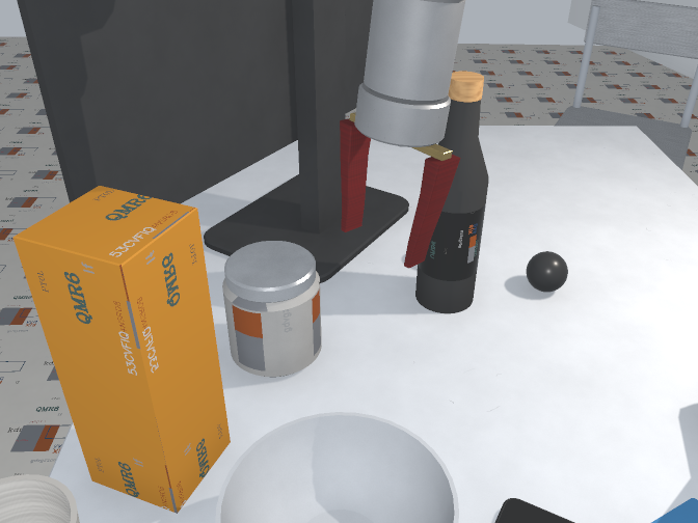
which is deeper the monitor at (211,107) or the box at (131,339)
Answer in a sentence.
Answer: The monitor is farther.
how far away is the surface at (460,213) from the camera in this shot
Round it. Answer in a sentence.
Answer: Its depth is about 59 cm.
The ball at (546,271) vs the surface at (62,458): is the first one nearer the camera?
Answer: No.
